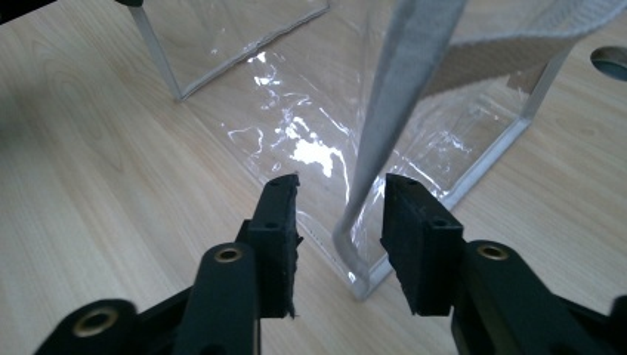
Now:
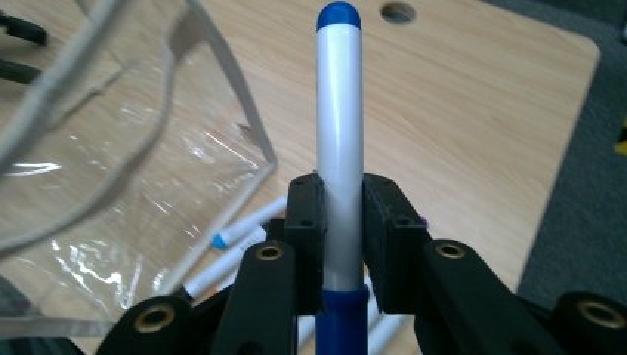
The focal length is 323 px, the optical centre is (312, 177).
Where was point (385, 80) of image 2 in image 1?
[612, 175]
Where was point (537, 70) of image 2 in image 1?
out of view
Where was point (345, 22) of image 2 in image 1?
out of view
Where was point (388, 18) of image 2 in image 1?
[607, 72]
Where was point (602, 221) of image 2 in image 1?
out of view
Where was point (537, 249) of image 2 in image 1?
out of view
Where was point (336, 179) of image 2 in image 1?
moved
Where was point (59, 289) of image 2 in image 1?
out of view
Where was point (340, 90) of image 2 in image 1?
out of view
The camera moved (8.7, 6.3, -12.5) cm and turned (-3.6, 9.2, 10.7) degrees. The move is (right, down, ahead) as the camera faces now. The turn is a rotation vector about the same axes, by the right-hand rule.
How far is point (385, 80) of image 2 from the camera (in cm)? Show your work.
Match in image 1: (612, 175)
Lens distortion: small
Corrected for the turn = (612, 175) rotated by (3.6, -9.2, -10.7) degrees = (523, 111)
Shift in x = 523 - 385 = 138 px
Pixels from centre = 523 - 312 = 211 px
Depth = (focal length · move right - pixels from centre · move ahead) / shift = (323 · 8.7 - 211 · (-12.5)) / 138 = (2810.1 - (-2637.5)) / 138 = 5447.6 / 138 = 39.5 cm
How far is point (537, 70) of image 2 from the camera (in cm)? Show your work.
Match in image 1: out of view, so can't triangulate
Depth by eye ≈ 39.6 cm
